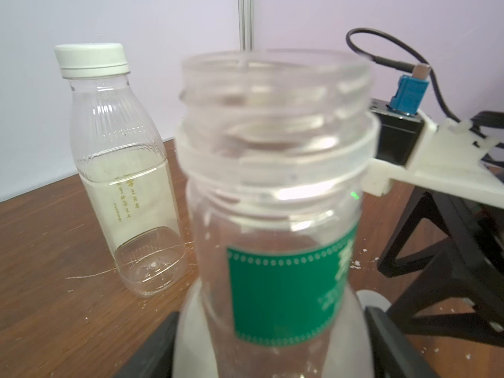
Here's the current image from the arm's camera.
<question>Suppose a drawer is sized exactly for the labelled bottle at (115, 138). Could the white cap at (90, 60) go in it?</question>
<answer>Yes.</answer>
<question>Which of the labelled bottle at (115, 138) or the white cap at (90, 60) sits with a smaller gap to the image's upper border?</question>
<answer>The white cap.</answer>
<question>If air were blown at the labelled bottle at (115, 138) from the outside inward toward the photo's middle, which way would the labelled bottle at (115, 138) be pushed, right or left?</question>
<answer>Right.</answer>
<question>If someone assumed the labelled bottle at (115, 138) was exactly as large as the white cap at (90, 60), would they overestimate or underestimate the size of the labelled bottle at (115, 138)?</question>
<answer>Underestimate.</answer>
